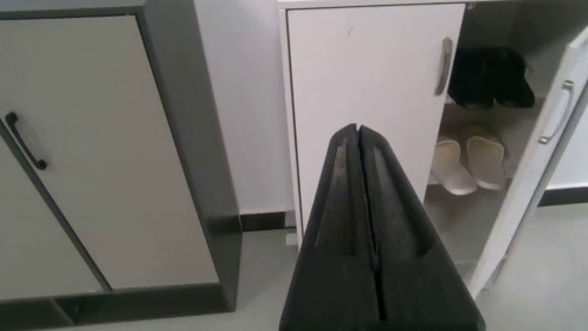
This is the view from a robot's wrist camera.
Prompt: Depth of point [249, 246] from the viewer?
Response: about 114.7 cm

Prompt: At what distance from the camera does the cabinet at [375, 67] appear?
Response: about 56.8 cm

Prompt: What's the camera depth reading for point [101, 106]?
Response: about 60.0 cm

Prompt: Point [524, 246]: less than 190 cm from camera? Reply YES or NO.
Response: YES

Prompt: How far does the camera sit from point [52, 170]?
Response: about 68.3 cm

Prompt: How far is the cabinet at [375, 67] away from point [524, 246]?
Response: about 81.3 cm

Prompt: how far between point [52, 170] and point [68, 244]
Response: about 19.8 cm

Prompt: Find the distance between point [36, 121] and point [249, 246].
Response: about 65.8 cm

